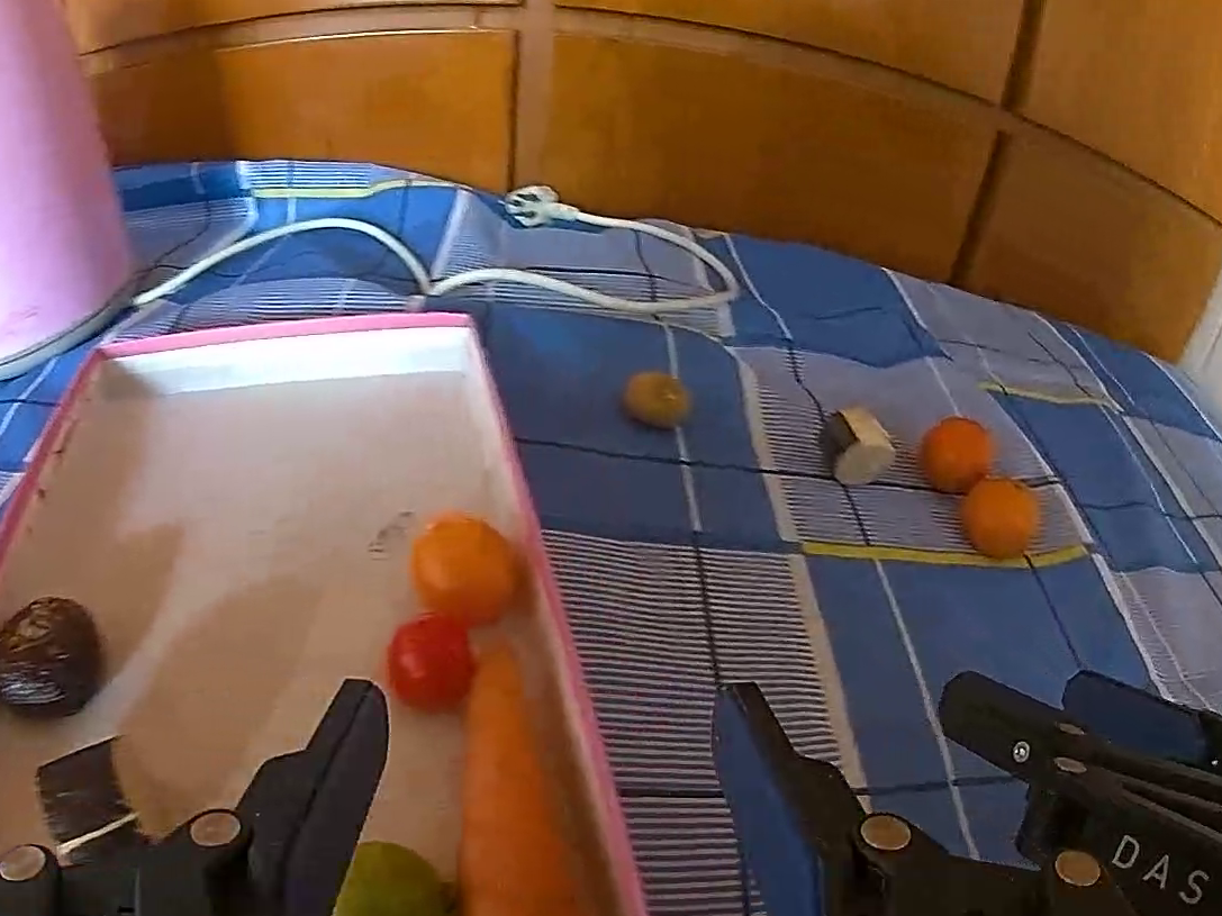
The red tomato at [431, 662] and the pink-rimmed tray at [291, 497] are 11cm apart.
Looking at the dark round fruit at [45, 659] and the green fruit at [391, 909], the one further back is the dark round fruit.
Depth comparison of the red tomato and the carrot: the farther is the red tomato.
The distance between the lens and the pink-rimmed tray is 25cm.
